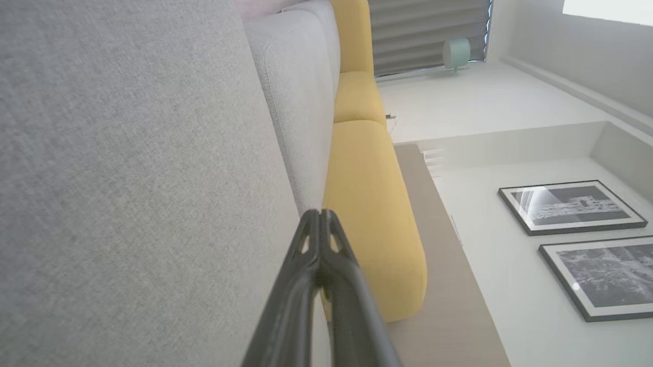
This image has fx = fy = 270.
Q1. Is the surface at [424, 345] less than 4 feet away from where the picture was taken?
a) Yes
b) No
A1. a) Yes

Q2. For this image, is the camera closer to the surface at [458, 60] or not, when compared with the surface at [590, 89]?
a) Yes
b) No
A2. b) No

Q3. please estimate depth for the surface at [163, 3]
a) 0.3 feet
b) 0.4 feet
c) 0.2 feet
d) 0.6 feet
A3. d) 0.6 feet

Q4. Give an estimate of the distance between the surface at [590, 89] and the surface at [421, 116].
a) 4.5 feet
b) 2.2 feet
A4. a) 4.5 feet

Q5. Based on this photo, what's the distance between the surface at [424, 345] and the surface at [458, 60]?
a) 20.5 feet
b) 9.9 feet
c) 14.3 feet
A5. b) 9.9 feet

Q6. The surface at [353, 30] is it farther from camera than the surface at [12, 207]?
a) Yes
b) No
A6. a) Yes

